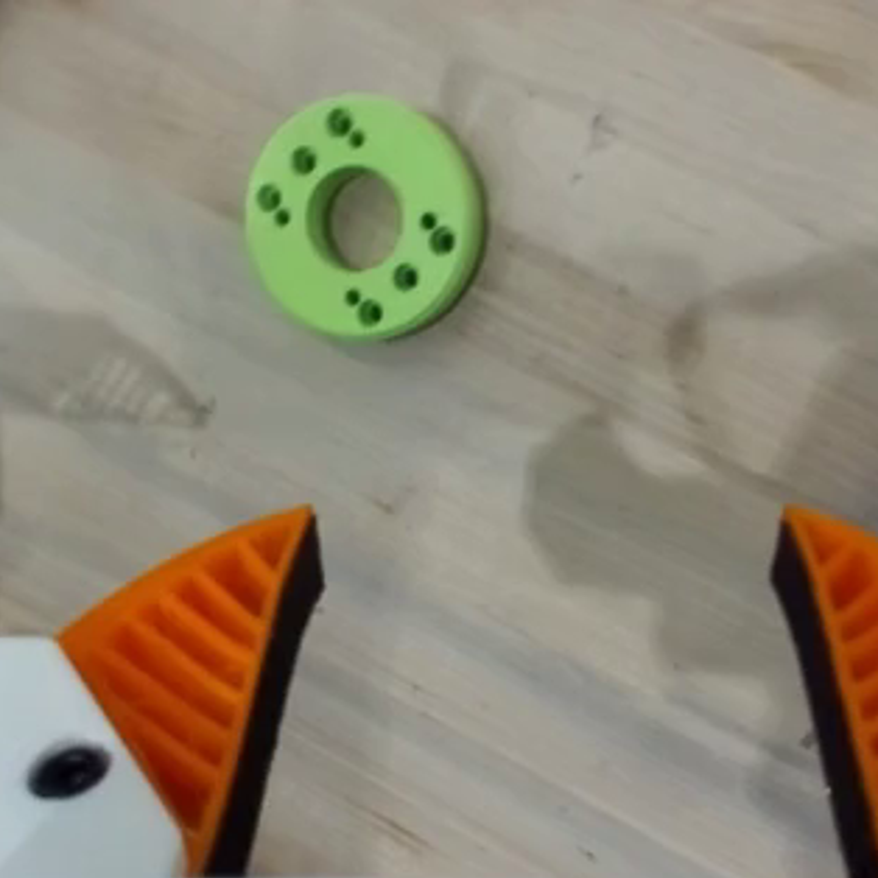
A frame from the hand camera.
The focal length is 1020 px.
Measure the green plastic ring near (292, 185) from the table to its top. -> ~0.02 m
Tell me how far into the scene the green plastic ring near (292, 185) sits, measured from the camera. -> ~0.38 m
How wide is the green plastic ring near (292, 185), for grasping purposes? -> ~0.09 m
